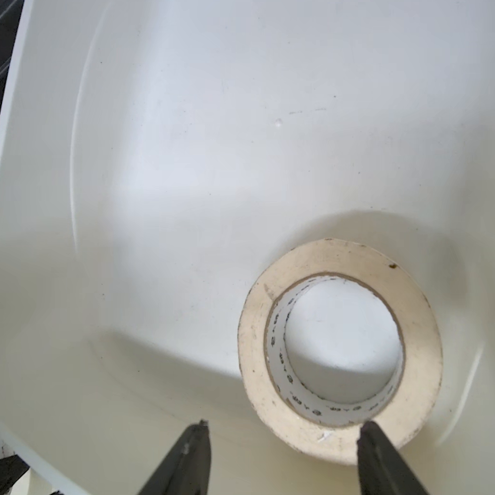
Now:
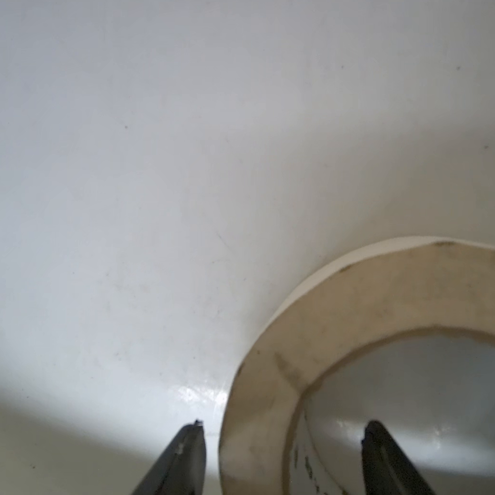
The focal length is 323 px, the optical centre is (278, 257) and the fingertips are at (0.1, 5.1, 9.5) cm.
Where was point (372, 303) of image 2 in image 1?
[301, 262]
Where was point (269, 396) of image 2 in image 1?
[261, 302]
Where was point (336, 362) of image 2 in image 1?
[288, 287]
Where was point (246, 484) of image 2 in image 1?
[248, 343]
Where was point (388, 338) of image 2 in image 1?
[307, 276]
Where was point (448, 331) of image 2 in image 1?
[330, 273]
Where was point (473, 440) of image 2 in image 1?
[368, 353]
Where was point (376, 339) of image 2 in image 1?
[303, 277]
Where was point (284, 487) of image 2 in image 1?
[264, 345]
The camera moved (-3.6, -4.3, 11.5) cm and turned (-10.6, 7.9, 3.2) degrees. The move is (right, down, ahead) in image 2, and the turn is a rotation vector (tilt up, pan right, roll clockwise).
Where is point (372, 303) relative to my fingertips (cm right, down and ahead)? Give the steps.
In image 1: (301, 262)
Lens distortion: small
With the camera's turn undone = (301, 262) rotated by (10.6, -7.9, -3.2) degrees = (255, 202)
Parallax in x = 255 - 372 = -117 px
Pixels from centre = 255 - 278 = -23 px
Depth = (focal length * move right - pixels from centre * move ahead) / parallax = (323 * (-3.6) - (-23) * 11.5) / (-117) = (-1162.8 - (-264.5)) / (-117) = -898.3 / (-117) = 7.7 cm
Right of the camera = (x - centre x) * depth / focal length = (372 - 278) * 7.7 / 323 = 2.2 cm
Down from the camera = (y - centre y) * depth / focal length = (303 - 257) * 7.7 / 323 = 1.1 cm
From the fingertips = (right, down, depth) - fingertips = (2.2, 1.1, 7.7) - (0.1, 5.1, 9.5) = (2.1, -4.0, -1.8) cm
If I closed now, would that point be between the fingertips? no
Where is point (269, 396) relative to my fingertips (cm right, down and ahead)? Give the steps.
In image 1: (261, 302)
Lens distortion: small
With the camera's turn undone = (261, 302) rotated by (10.6, -7.9, -3.2) degrees = (217, 244)
Parallax in y = 244 - 396 = -152 px
Pixels from centre = 244 - 257 = -13 px
Depth = (focal length * move down - pixels from centre * move ahead) / parallax = (323 * (-4.3) - (-13) * 11.5) / (-152) = (-1388.9 - (-149.5)) / (-152) = -1239.4 / (-152) = 8.2 cm
Right of the camera ~ -0.2 cm
Down from the camera ~ 3.3 cm
From the fingertips = (right, down, depth) - fingertips = (-0.2, 3.3, 8.2) - (0.1, 5.1, 9.5) = (-0.3, -1.8, -1.3) cm
If I closed now, would that point be between the fingertips? no
